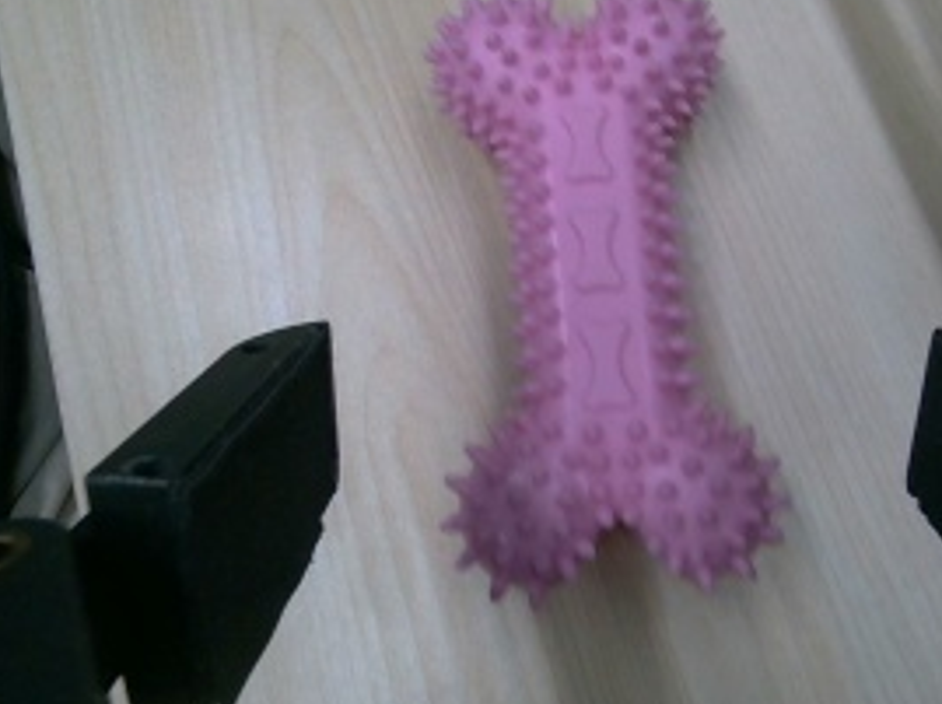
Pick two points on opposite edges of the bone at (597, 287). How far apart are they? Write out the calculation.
True size: about 9.8 cm
Edge pixels: (576, 20), (617, 523)
Apparent size = sqrt((617 - 576)^2 + (523 - 20)^2) = 505 px
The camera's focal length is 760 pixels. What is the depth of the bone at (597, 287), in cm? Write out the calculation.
Distance = focal length * true size / apparent size = 760 * 9.8 / 505 = 14.7 cm
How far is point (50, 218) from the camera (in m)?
0.17
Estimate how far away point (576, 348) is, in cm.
13.3
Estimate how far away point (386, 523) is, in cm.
15.3
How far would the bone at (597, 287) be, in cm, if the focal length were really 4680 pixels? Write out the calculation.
Distance = focal length * true size / apparent size = 4680 * 9.8 / 505 = 90.8 cm
